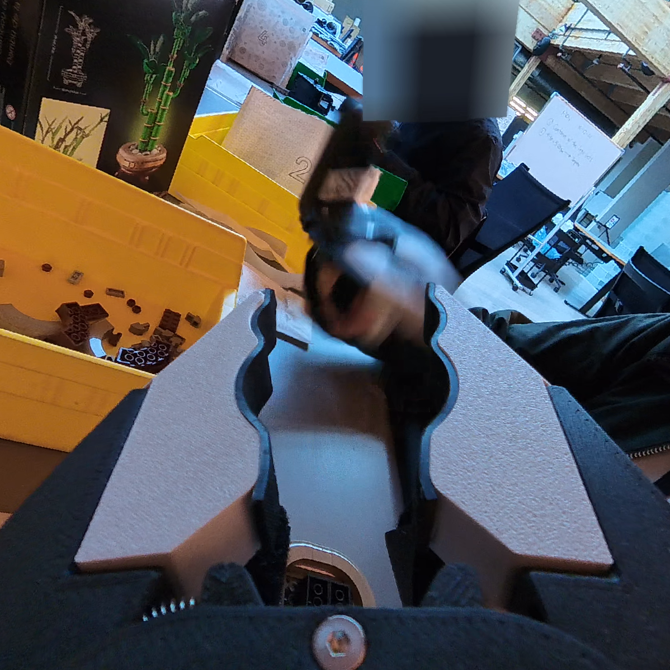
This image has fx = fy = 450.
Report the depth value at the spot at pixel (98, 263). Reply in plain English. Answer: Maybe 42.2 centimeters.
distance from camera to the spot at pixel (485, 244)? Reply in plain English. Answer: About 138.1 centimeters from the camera.
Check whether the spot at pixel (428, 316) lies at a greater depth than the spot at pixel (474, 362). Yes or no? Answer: Yes
